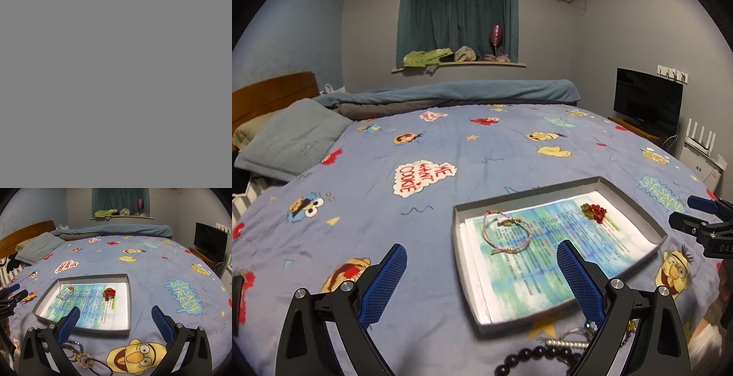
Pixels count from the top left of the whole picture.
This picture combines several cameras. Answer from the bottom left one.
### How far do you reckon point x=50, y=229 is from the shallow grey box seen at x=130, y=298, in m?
Approx. 1.932 m.

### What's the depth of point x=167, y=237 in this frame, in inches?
Approx. 36.6 in.

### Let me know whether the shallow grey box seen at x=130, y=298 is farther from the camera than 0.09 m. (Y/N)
Y.

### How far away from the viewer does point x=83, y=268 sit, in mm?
Approx. 431 mm.

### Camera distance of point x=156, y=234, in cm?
Approx. 94.8 cm.

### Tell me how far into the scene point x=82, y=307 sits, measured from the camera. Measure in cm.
Approx. 23.9 cm.

